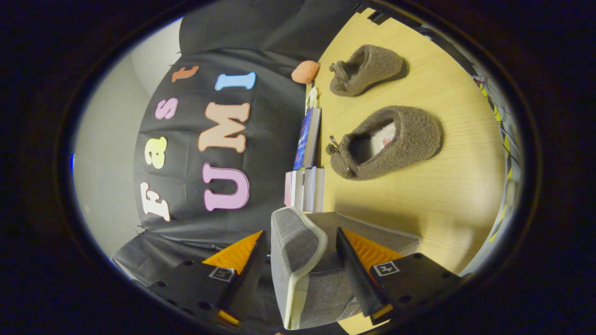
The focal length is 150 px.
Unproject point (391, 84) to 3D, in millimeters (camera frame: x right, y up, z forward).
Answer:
(166, 189, 198)

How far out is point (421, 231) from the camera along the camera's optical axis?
0.475ft

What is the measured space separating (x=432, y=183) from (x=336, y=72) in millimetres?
289

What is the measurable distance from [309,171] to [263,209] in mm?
545

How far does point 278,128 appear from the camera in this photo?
0.901 meters

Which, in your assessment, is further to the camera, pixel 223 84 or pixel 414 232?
pixel 223 84

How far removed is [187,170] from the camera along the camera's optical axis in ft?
2.530

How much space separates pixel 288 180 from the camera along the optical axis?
2.113 feet

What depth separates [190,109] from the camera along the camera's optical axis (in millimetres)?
744

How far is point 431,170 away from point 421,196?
42 mm

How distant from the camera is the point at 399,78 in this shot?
0.570 ft

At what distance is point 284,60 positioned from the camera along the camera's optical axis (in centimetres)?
86.5

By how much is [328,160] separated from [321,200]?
0.494 ft

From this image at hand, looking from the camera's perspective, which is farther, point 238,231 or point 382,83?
point 238,231

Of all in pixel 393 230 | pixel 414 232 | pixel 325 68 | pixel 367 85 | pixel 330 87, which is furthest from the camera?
pixel 325 68

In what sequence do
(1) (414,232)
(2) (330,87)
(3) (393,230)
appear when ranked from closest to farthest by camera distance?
(1) (414,232) → (3) (393,230) → (2) (330,87)

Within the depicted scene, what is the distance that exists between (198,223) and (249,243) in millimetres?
981

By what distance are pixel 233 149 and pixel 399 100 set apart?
2.859 feet

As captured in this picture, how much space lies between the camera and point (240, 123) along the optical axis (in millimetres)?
842

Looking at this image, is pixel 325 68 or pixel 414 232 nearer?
pixel 414 232

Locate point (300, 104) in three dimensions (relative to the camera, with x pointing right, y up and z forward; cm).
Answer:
(-1.2, 52.4, 91.5)

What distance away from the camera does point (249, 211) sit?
2.908ft

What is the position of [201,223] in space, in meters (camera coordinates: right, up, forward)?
(-0.661, -0.379, 0.800)
